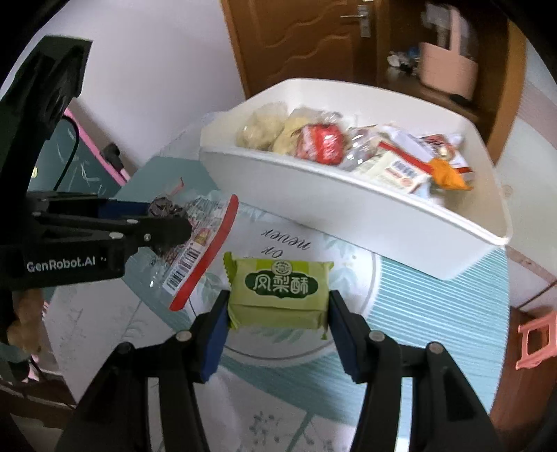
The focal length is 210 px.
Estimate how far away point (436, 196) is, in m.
0.21
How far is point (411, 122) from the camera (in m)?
0.25
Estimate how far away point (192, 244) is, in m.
0.12
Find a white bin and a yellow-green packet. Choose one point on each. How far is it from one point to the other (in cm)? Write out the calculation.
White bin: pixel (438, 240), depth ≈ 12.5 cm
Yellow-green packet: pixel (279, 294), depth ≈ 10.5 cm
Difference in the image plane ≈ 11.9 cm
Depth difference = 12.5 − 10.5 = 2.0 cm
Distance = √(difference in the image plane² + depth difference²) = √(11.9² + 2.0²) = 12.1 cm
